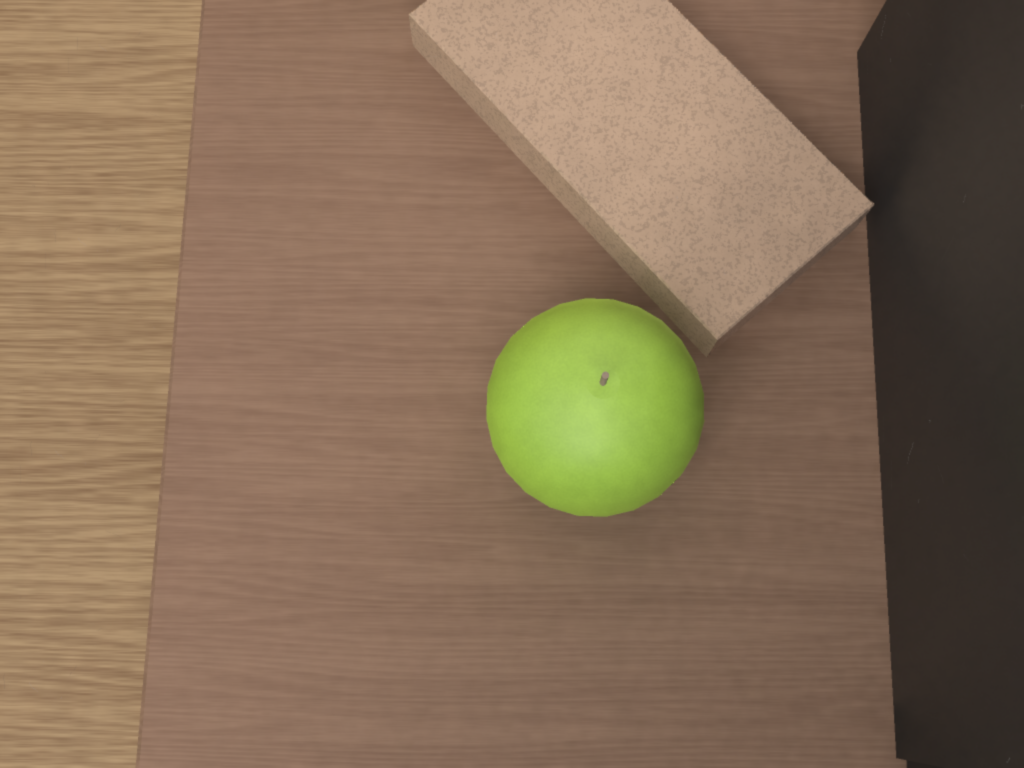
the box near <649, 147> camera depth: 49cm.
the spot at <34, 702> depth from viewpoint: 104cm.
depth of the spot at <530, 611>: 47cm.
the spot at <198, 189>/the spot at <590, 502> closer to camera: The spot at <590, 502>.
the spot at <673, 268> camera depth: 48cm.
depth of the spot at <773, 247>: 48cm.
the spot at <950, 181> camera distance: 41cm.
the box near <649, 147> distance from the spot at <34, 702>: 83cm.
